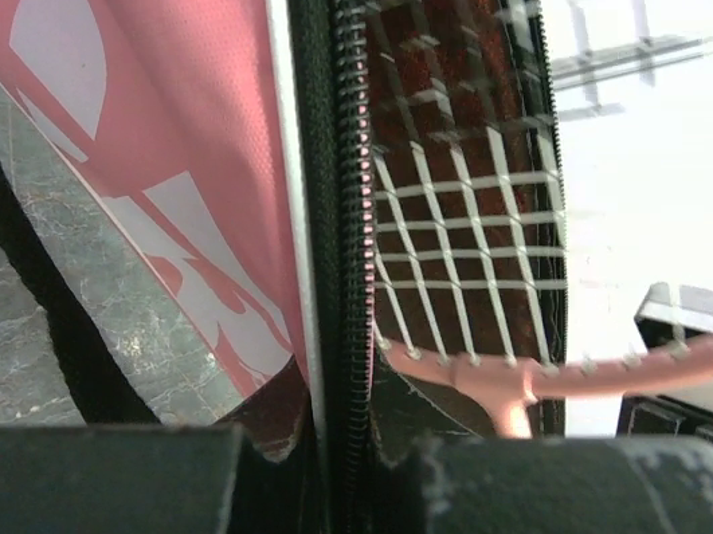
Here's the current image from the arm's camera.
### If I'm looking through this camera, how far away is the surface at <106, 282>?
roughly 27.2 cm

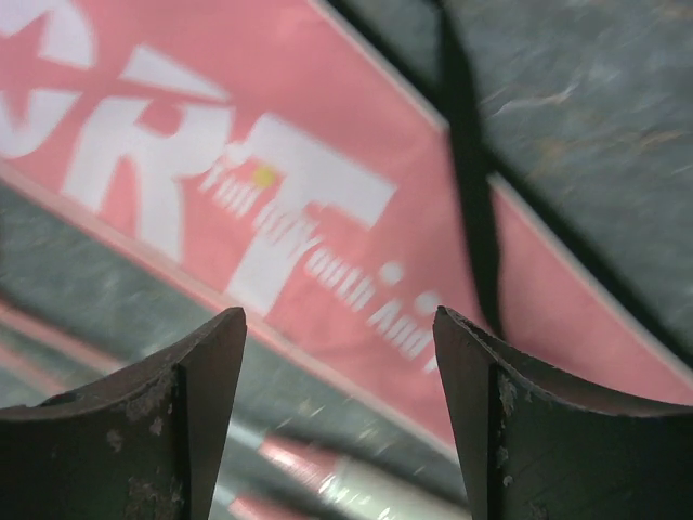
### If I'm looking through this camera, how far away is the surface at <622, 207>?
roughly 22.1 cm

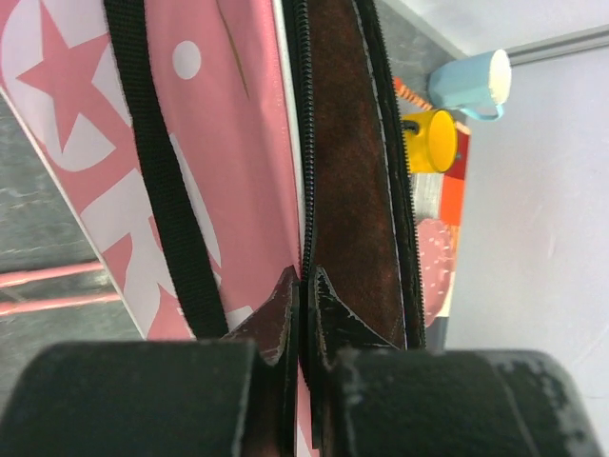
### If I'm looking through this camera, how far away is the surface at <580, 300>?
roughly 63.7 cm

